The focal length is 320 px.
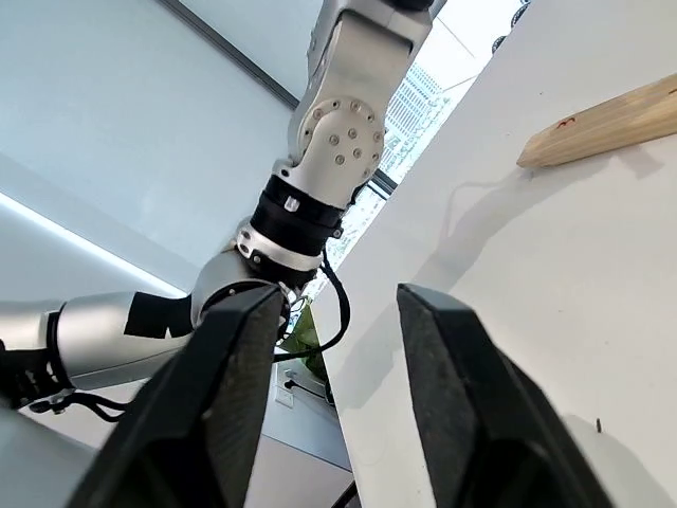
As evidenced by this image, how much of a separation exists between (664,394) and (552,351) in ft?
0.183

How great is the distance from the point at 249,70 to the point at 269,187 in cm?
125.5

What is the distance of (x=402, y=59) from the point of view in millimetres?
195

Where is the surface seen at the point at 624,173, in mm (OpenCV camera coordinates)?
(201, -70, 225)

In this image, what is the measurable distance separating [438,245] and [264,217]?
0.217 metres

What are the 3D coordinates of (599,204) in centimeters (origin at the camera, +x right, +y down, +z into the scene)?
(18.5, -4.8, 22.8)

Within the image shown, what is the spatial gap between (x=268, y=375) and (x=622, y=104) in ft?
1.026

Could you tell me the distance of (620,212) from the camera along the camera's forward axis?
21.1 cm

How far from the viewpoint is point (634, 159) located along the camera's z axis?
0.224m

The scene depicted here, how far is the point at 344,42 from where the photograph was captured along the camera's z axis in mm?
187

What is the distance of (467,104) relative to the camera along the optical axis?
54.8 cm

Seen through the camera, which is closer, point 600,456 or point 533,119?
point 600,456

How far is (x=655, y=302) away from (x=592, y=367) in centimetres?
4.6

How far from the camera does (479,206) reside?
0.348m

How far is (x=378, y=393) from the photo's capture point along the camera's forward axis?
0.314m

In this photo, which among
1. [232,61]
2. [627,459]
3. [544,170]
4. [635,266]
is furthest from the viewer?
[232,61]

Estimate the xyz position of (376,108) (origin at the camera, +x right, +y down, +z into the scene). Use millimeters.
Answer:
(25, -106, 208)

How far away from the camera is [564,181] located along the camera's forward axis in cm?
26.9

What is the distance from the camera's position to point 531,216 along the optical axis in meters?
0.278

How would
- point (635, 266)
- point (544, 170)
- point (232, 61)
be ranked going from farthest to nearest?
point (232, 61) > point (544, 170) > point (635, 266)

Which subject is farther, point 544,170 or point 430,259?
point 430,259

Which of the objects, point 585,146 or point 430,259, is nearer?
point 585,146

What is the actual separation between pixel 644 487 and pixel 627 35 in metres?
0.385
